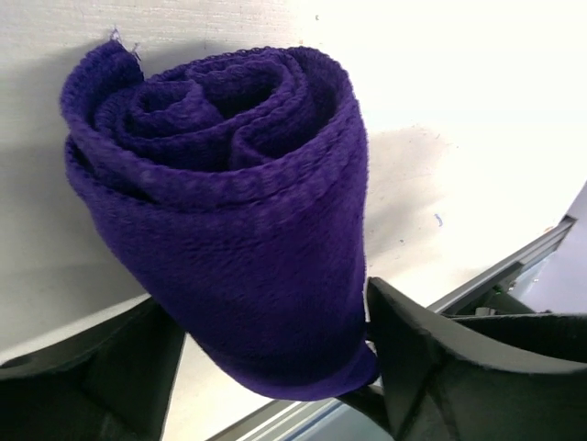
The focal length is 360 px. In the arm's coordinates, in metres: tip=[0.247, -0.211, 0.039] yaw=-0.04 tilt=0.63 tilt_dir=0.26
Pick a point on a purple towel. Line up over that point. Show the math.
Purple towel: pixel (216, 216)
Going straight down, the gripper lands at: (245, 243)
Gap right in the image: about -0.036 m
Gap up in the image: about 0.073 m
Image right, in the arm's axes = (cos(yaw), sin(yaw)) = (cos(-0.04), sin(-0.04)) = (0.999, -0.040)
Image up, in the arm's axes = (-sin(yaw), cos(yaw)) = (0.040, 0.999)
Move = gap right * image right + gap up * image up = -0.036 * (0.999, -0.040) + 0.073 * (0.040, 0.999) = (-0.033, 0.074) m
New position = tip + move = (0.247, -0.211) + (-0.033, 0.074) = (0.214, -0.137) m
Length of the move = sqrt((-0.033)^2 + 0.074^2) = 0.081 m
Lined up before the move (within 0.02 m)? 0.081 >= 0.02, so no
